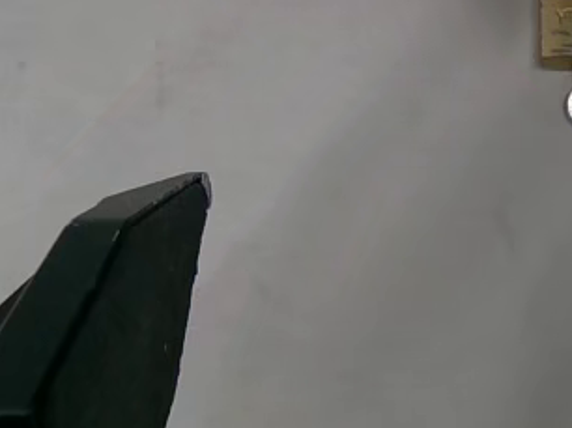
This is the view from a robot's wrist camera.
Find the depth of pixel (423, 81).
7.3 inches or so.

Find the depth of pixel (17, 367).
2.6 inches or so.

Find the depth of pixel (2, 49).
8.4 inches or so.

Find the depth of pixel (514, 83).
7.1 inches or so.

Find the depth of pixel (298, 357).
6.9 inches or so.

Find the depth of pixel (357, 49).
7.5 inches or so.

